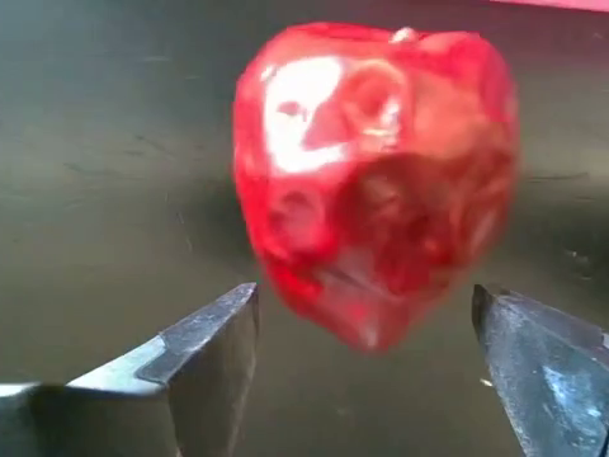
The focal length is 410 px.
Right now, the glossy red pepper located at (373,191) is 3.7 centimetres from the gripper tips.
